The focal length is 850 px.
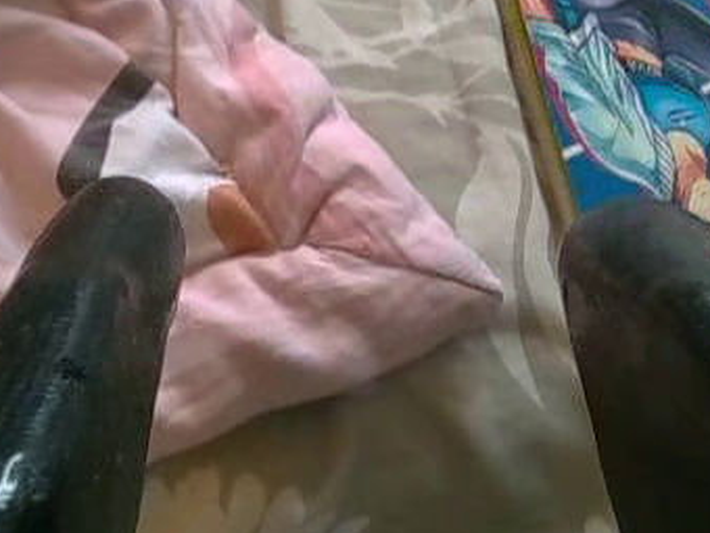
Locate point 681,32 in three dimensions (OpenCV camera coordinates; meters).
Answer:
(0.127, -0.091, 0.329)

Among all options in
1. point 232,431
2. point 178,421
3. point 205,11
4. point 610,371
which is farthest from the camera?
point 205,11

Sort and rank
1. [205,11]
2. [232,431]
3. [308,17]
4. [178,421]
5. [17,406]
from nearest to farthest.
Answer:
[17,406]
[178,421]
[232,431]
[205,11]
[308,17]

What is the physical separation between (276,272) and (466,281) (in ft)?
0.18

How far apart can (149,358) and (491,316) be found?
0.17m

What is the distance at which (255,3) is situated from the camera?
0.29 m

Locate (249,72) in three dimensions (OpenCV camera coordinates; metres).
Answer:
(-0.033, -0.060, 0.257)

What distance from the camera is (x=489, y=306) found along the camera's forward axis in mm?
250

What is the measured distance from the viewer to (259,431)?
24.4cm

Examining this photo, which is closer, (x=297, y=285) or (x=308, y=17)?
(x=297, y=285)

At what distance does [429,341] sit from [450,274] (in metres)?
0.02

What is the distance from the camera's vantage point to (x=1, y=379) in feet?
0.21

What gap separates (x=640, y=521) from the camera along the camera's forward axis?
0.09 meters

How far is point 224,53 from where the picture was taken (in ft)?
0.85

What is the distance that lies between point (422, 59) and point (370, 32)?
21 millimetres

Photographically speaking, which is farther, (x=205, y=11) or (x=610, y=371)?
(x=205, y=11)

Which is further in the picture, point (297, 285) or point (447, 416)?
point (447, 416)

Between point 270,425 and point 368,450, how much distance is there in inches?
1.22

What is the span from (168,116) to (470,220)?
10.2 centimetres

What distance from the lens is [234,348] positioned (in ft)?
0.74

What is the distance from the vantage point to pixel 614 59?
314mm

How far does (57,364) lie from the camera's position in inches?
2.57

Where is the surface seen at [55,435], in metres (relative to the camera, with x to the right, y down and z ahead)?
(-0.022, 0.012, 0.061)
